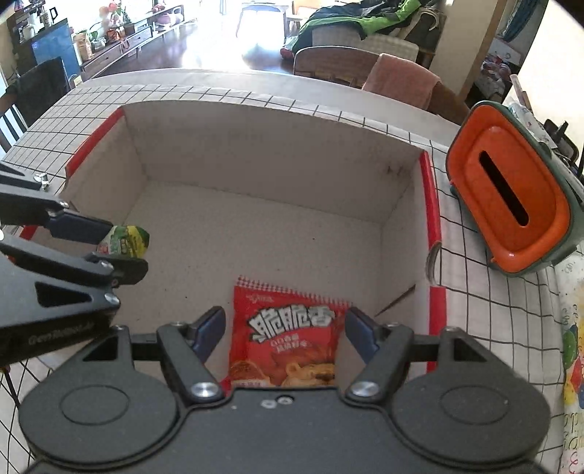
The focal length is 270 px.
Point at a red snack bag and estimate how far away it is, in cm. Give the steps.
Pixel: (284, 340)
Edges: (232, 330), (335, 350)
Size in pixels = √((335 − 232)² + (350 − 330)²) = 105 px
True size ≈ 7.3 cm
Depth = focal length × true size / size in pixels = 270 × 7.3 / 105 = 18.8 cm
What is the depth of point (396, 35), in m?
1.202
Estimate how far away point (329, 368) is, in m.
0.166
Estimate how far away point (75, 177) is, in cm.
15.6
